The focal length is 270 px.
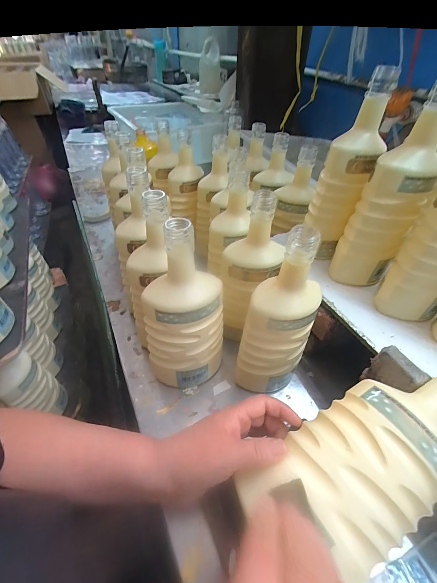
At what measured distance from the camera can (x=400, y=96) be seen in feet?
1.622

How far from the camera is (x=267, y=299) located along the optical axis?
1.016ft

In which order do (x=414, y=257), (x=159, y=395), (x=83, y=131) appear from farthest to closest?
(x=83, y=131), (x=159, y=395), (x=414, y=257)

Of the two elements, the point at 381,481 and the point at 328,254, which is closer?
the point at 381,481

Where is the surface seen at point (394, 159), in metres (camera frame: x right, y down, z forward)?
(0.204, -0.153, 0.314)

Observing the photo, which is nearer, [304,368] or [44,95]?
[304,368]

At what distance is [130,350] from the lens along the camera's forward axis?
1.521 ft

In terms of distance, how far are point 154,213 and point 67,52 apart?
1220mm

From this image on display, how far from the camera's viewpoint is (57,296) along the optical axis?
0.854 m

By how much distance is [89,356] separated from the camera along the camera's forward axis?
1.046m

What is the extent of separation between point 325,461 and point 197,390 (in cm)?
22.6

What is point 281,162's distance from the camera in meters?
0.562

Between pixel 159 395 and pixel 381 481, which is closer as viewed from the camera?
pixel 381 481

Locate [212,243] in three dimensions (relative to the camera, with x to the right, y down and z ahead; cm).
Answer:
(-1.0, -8.1, 45.7)

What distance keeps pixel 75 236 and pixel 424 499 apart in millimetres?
1428

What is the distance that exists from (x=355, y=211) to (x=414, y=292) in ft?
0.441

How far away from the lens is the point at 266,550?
0.494 feet

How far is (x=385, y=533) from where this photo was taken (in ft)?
0.658

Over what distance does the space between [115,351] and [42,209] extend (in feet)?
3.509

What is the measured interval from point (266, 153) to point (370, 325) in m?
0.466

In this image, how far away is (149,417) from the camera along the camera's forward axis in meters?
0.386

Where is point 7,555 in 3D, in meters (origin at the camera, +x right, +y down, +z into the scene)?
(-0.136, 0.171, 0.174)

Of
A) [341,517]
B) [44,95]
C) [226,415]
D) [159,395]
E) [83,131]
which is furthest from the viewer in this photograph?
[44,95]
